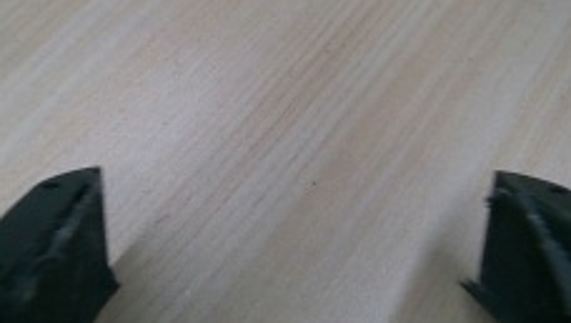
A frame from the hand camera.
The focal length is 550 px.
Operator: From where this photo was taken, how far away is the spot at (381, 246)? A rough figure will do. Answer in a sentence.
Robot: I'd say 0.11 m.
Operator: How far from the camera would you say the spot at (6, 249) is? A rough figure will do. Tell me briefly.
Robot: 0.06 m, roughly.
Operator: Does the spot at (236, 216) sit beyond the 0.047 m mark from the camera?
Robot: yes
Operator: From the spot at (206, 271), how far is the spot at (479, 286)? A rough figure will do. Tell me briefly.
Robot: Close to 0.05 m.
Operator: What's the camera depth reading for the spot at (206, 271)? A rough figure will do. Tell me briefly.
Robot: About 0.11 m from the camera.
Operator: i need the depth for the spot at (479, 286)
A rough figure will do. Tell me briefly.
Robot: 0.11 m.
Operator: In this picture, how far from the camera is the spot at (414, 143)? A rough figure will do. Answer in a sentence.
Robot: The spot at (414, 143) sits about 0.12 m away.
